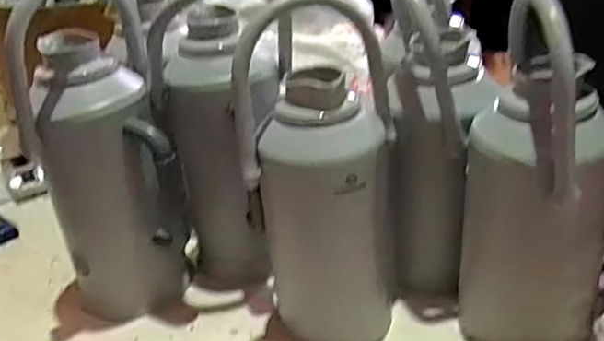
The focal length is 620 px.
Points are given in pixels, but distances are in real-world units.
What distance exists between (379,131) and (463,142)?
0.327 ft

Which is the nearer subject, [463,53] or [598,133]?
[598,133]

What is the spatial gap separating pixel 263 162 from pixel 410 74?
222 mm

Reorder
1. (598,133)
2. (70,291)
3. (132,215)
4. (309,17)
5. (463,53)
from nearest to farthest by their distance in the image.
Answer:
(598,133)
(463,53)
(132,215)
(70,291)
(309,17)

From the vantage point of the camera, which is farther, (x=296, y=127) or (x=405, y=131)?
(x=405, y=131)

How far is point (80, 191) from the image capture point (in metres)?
0.798

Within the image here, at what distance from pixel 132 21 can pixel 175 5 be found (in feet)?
0.427

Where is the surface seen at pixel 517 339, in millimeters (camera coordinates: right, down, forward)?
(267, 209, 756)

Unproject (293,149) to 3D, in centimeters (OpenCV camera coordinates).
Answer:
(-1.0, -2.3, 69.0)

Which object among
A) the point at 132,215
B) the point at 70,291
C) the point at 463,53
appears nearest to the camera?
the point at 463,53

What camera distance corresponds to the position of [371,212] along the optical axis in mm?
720

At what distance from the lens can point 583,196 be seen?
62.9 cm

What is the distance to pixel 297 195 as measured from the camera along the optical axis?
72.2cm

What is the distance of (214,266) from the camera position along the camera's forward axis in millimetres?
976

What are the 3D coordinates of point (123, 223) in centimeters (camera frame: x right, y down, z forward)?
(-24.1, 7.2, 84.1)

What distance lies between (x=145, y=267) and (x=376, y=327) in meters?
0.335

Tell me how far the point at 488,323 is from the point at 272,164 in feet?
1.114

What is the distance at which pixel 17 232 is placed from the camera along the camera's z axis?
110.7cm

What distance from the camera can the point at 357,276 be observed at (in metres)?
0.769

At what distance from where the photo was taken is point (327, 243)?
2.468 feet

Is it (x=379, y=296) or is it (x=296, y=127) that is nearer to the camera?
(x=296, y=127)

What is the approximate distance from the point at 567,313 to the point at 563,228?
13.7cm

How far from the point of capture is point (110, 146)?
784mm
